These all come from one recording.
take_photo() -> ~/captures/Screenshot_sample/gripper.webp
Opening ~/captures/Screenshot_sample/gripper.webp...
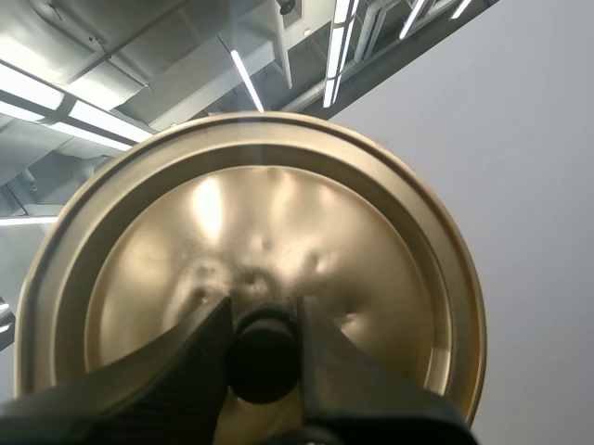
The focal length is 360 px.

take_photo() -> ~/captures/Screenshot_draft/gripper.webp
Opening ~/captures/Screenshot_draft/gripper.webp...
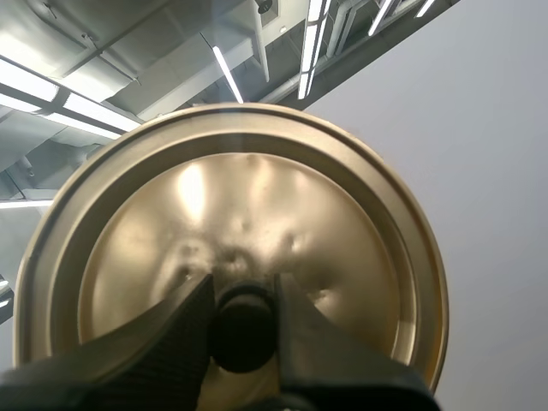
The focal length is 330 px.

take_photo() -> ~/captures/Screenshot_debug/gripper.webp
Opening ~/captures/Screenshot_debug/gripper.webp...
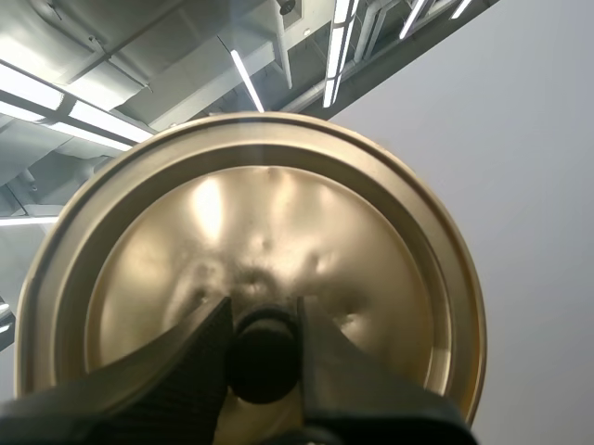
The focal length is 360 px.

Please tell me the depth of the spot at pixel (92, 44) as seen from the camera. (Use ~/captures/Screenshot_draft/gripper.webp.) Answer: roughly 6.7 ft
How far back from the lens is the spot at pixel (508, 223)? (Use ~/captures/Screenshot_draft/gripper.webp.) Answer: roughly 1.3 ft
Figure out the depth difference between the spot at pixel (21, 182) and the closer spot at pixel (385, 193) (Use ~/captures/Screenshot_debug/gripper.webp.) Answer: roughly 7.6 ft
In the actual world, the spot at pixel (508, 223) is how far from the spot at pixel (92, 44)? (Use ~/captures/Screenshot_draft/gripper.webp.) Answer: roughly 7.9 ft
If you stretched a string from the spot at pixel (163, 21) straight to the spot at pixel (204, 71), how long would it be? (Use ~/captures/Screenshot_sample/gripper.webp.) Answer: roughly 2.0 ft
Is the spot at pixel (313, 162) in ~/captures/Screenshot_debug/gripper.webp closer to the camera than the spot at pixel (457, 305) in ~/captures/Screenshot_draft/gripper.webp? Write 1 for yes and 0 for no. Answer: 1
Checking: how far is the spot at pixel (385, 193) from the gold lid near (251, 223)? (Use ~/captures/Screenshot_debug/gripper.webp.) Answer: roughly 0.2 ft
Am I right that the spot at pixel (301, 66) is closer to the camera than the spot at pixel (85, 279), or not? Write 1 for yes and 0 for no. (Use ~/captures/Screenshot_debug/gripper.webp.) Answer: 0
